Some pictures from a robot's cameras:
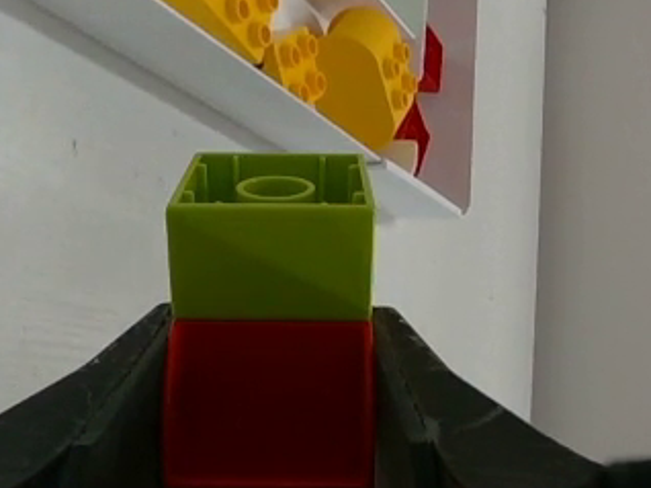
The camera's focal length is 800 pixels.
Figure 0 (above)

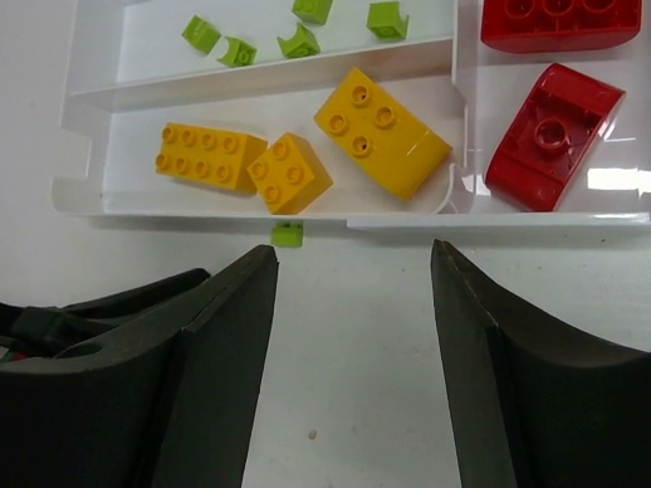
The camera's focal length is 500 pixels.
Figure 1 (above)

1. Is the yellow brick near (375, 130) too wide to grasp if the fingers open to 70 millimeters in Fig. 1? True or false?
false
